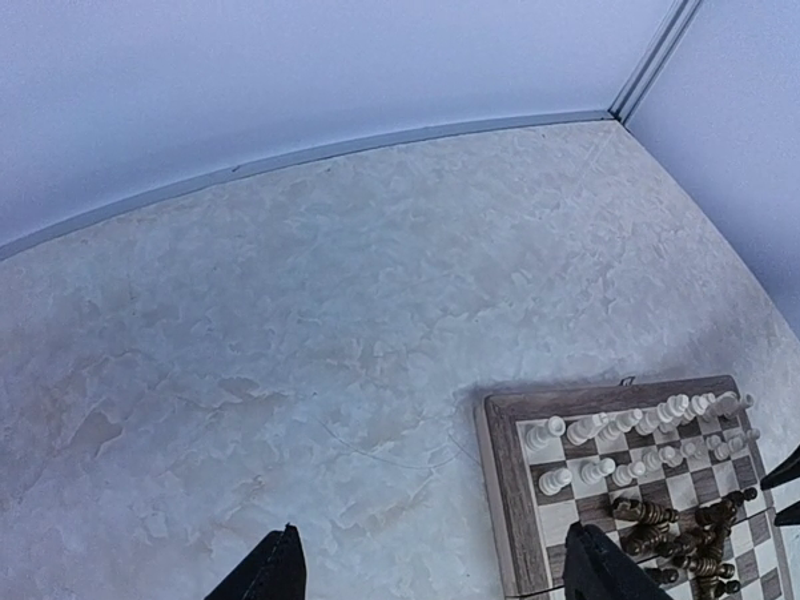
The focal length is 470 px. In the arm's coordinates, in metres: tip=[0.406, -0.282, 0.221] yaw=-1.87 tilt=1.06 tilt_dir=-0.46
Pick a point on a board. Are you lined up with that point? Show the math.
Board: pixel (534, 519)
Going straight down, the gripper lands at: (345, 580)
Error right in the image ≈ 0.121 m
Error up in the image ≈ 0.038 m
Image right, in the arm's axes = (cos(yaw), sin(yaw)) = (cos(-1.87), sin(-1.87)) = (-0.295, -0.956)
Image up, in the arm's axes = (-sin(yaw), cos(yaw)) = (0.956, -0.295)
Move = error right * image right + error up * image up = 0.121 * (-0.295, -0.956) + 0.038 * (0.956, -0.295) = (0.001, -0.127) m
Goal = tip + move = (0.406, -0.282) + (0.001, -0.127) = (0.407, -0.409) m
Distance to move = sqrt(0.001^2 + (-0.127)^2) = 0.127 m
Lined up (within 0.02 m)? 0.127 >= 0.02, so no
